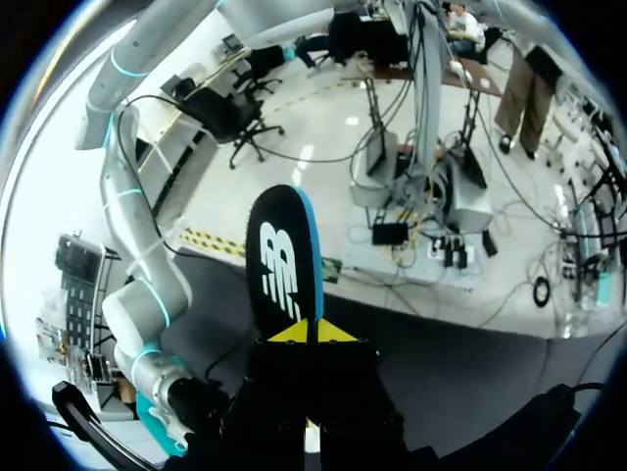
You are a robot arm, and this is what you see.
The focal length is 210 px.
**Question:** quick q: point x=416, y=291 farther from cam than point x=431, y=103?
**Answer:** Yep

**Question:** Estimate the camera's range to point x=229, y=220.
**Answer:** Somewhere near 1.72 m.

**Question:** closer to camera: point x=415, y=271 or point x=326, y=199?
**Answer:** Point x=415, y=271, I think.

